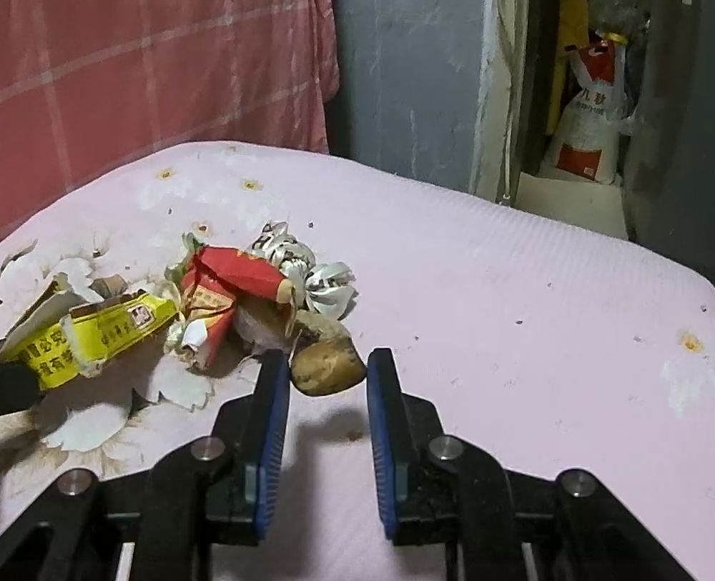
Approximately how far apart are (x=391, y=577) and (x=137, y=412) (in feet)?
0.342

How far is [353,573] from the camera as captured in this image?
4.22 inches

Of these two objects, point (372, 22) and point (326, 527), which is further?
point (372, 22)

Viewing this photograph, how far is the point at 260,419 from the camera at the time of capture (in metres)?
0.089

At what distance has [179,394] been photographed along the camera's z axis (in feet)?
0.503

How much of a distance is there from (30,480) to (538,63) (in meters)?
1.431

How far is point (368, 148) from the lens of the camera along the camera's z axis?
700mm

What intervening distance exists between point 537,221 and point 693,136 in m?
0.784

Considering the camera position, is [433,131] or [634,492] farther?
[433,131]

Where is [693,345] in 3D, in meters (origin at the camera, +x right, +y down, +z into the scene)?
(0.159, 0.029, 0.161)

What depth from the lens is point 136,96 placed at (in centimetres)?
33.0

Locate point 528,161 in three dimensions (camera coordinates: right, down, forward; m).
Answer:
(0.581, -0.422, 1.351)

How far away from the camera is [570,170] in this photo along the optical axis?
1.347m

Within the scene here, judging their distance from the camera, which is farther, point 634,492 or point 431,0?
point 431,0

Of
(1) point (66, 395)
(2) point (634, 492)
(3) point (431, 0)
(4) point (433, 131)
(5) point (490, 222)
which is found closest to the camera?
(2) point (634, 492)

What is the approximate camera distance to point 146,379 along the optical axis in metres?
0.158

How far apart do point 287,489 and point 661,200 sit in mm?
1027

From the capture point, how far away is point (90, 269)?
0.213 metres

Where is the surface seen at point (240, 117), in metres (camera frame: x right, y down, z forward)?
(-0.129, -0.193, 0.452)

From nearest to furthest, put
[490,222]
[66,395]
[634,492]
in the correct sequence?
[634,492]
[66,395]
[490,222]

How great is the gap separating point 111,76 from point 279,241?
0.253 m

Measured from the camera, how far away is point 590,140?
1257 millimetres

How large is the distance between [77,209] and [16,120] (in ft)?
0.305
